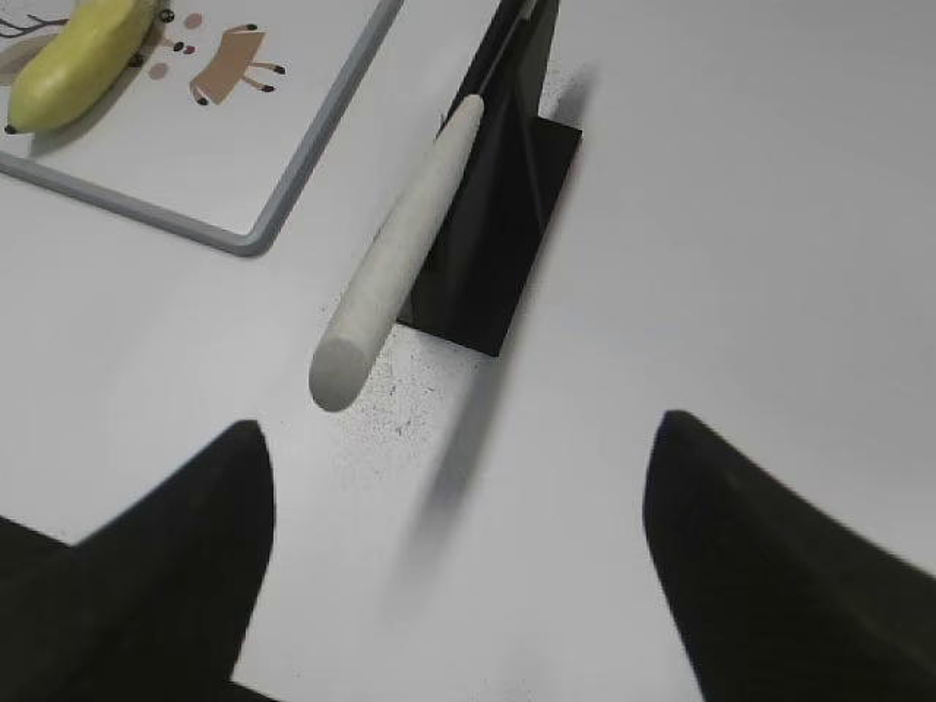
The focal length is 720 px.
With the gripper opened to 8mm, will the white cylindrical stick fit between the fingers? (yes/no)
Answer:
No.
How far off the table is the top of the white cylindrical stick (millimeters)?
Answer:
Around 150mm.
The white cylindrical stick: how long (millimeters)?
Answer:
Around 130mm.
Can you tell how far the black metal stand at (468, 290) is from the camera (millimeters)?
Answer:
Around 383mm.
